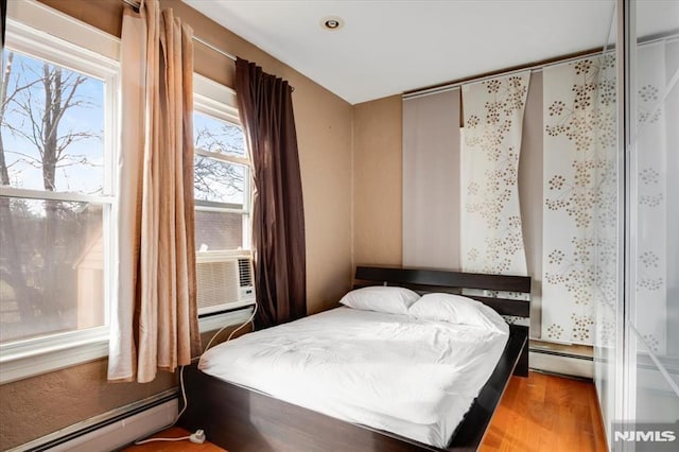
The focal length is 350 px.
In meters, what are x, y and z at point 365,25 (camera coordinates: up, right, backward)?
(1.33, 0.17, -2.34)

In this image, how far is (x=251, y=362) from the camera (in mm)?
1760

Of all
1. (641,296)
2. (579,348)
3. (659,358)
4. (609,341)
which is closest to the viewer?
(659,358)

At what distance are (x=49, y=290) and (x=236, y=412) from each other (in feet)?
3.45

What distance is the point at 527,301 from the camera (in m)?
2.73

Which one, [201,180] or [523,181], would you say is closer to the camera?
[201,180]

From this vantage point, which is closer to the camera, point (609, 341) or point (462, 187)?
point (609, 341)

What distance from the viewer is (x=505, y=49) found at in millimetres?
2633

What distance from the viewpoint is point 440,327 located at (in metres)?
2.40

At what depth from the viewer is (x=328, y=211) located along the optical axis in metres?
3.44

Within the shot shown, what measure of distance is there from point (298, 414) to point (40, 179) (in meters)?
1.59

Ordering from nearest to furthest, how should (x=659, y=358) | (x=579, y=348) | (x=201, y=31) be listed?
1. (x=659, y=358)
2. (x=201, y=31)
3. (x=579, y=348)

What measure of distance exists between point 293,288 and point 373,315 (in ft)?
2.22

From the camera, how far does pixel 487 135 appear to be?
118 inches

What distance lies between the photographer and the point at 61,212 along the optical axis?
169cm

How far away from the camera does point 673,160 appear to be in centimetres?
89

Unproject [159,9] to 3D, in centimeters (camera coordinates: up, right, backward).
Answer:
(119, -99, -193)

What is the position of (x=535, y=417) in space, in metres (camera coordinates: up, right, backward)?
(-1.14, 1.17, -2.10)

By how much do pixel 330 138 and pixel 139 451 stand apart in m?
2.78

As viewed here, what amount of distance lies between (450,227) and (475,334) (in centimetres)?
115

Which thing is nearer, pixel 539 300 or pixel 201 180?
pixel 201 180

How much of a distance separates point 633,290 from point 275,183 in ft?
7.09

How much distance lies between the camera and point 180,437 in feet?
6.30
